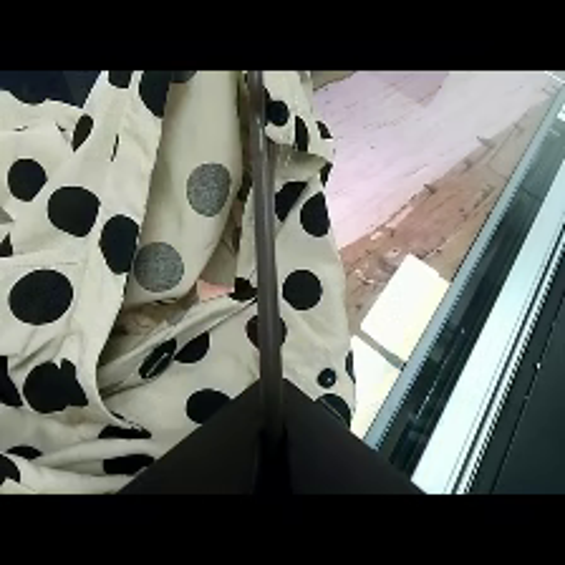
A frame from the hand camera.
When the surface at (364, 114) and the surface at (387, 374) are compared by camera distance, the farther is the surface at (364, 114).
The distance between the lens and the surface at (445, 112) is 27.6 inches.
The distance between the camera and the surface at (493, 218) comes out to 23.8 inches.
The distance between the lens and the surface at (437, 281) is 21.0 inches.
